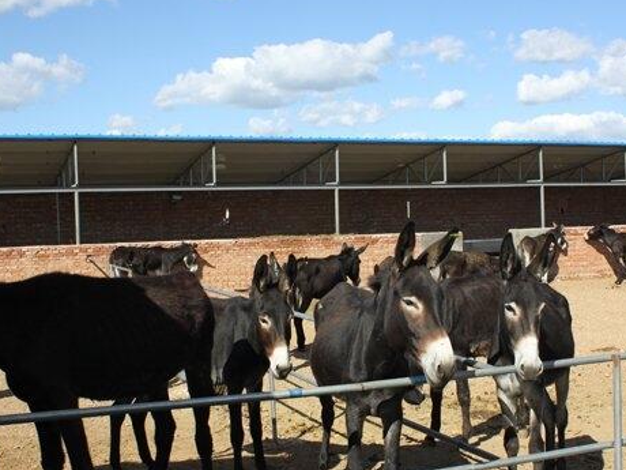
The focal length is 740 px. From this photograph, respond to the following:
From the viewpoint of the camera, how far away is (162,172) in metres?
26.7

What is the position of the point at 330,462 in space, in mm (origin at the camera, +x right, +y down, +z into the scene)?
(164, 2130, 7004)

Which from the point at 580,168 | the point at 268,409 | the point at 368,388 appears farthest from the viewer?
the point at 580,168

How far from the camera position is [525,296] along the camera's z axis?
16.6ft

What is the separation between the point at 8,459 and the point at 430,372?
16.9ft

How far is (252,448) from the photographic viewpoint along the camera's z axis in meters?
7.69

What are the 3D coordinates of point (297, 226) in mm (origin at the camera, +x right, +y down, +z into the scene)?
(-596, -321, 29124)

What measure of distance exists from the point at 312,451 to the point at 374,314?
3.02m

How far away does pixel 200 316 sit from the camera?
221 inches

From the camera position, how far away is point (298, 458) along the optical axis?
7.31 m

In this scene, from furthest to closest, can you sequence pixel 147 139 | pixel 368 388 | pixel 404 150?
pixel 404 150
pixel 147 139
pixel 368 388

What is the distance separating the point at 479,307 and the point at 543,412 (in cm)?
252

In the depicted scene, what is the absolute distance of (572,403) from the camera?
8783 millimetres

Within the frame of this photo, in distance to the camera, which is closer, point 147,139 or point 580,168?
point 147,139

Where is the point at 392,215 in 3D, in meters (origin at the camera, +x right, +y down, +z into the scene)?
(3.27, -0.78, 30.30)

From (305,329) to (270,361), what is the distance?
9067mm

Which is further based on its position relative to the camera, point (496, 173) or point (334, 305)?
point (496, 173)

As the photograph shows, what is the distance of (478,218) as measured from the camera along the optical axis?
103 ft

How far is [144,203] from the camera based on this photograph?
2690 centimetres

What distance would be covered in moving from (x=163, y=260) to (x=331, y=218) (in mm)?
12826

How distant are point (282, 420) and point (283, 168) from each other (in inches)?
767

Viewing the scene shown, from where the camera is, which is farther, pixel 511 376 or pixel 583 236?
pixel 583 236

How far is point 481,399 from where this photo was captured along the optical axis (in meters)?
9.24
